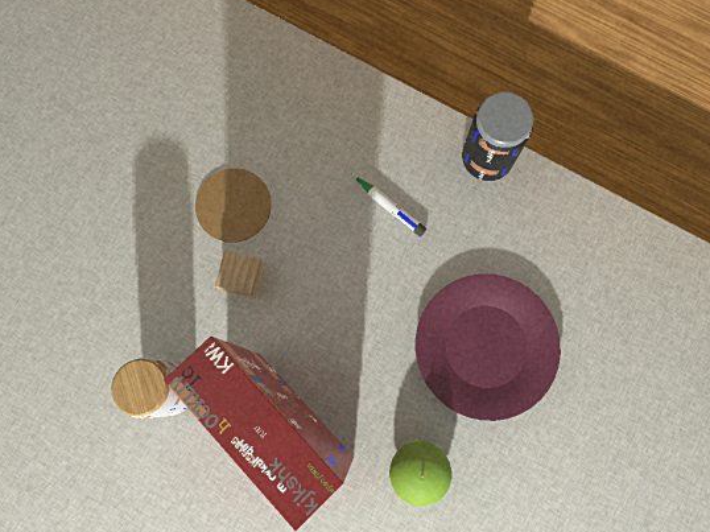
Question: Find the depth of the marker at 392,207. Spell it out.
Answer: ninety-seven centimetres

Question: What depth would a depth sensor at the camera report for the point at 535,145? Spell it out.
Answer: one hundred fifty-six centimetres

Question: Estimate the distance from the camera to the block at 239,273. Spell it out.
Answer: ninety-three centimetres

Question: Please report the distance between the lens and the point at 506,386. Spell it out.
Answer: ninety-four centimetres

Question: Depth of the jar at 496,136 from the viewer? Spell it out.
Answer: eighty-five centimetres

